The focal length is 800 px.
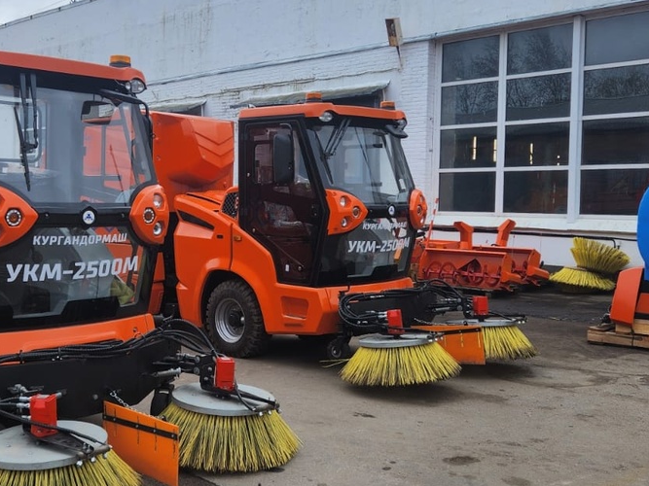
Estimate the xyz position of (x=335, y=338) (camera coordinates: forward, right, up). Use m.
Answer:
(6.93, 0.08, -0.82)

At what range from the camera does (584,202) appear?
1285 centimetres

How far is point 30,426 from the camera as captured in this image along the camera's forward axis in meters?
3.60

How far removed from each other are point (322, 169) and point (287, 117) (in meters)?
0.55

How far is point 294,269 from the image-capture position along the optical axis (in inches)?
269

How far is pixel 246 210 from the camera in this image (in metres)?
7.14

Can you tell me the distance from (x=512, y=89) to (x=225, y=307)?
306 inches

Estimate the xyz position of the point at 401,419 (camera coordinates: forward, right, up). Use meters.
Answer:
(5.50, 0.51, -1.19)

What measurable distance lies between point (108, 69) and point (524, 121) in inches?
390

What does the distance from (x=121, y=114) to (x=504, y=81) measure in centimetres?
987

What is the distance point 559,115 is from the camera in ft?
42.5

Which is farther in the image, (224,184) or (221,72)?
(221,72)

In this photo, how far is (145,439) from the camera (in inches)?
158

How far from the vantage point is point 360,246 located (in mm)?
6944

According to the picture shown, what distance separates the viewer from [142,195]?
4591 mm

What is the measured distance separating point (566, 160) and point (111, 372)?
10.2m

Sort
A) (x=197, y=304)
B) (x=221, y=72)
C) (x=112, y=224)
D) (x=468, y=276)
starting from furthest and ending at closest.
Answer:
1. (x=221, y=72)
2. (x=468, y=276)
3. (x=197, y=304)
4. (x=112, y=224)

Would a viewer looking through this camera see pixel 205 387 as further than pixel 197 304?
No

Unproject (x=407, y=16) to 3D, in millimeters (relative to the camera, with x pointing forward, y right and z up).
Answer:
(14159, 1453, 4032)

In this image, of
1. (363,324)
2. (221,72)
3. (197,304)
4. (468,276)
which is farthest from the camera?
(221,72)

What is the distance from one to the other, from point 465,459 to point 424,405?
1188 millimetres

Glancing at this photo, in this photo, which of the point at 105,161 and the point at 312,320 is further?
the point at 312,320

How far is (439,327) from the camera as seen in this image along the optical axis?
6.65 m
